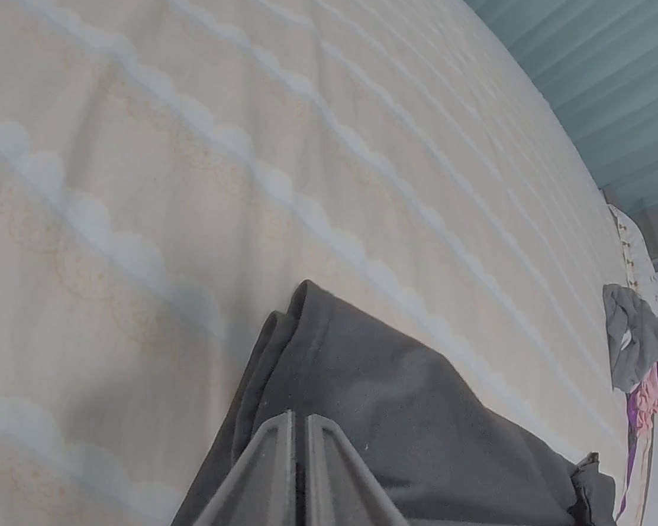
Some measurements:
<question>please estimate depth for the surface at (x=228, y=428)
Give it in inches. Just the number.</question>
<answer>4</answer>
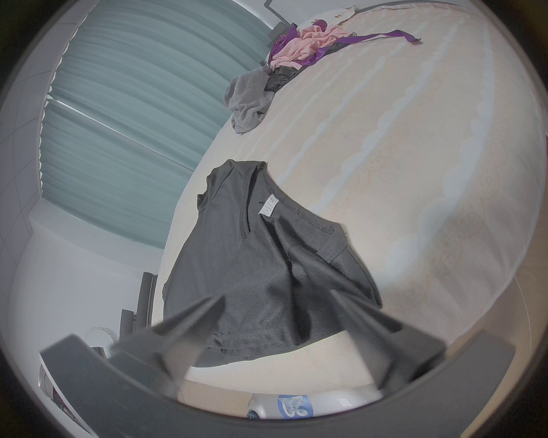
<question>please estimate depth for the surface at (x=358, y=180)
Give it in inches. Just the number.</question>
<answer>4</answer>
